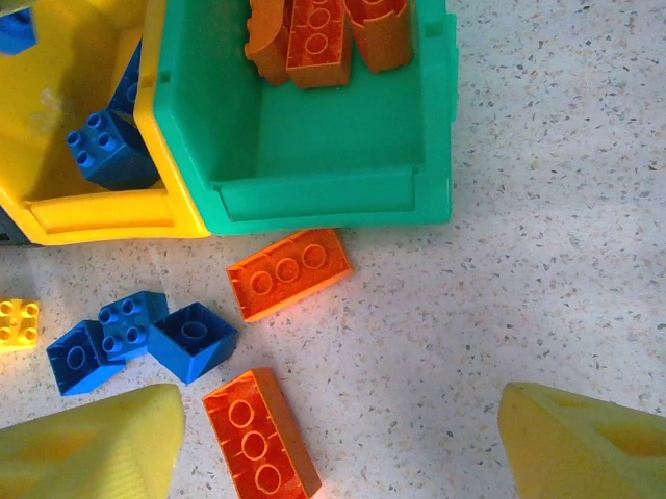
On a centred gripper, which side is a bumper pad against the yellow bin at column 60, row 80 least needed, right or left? right
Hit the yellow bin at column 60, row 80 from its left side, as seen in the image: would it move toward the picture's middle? yes
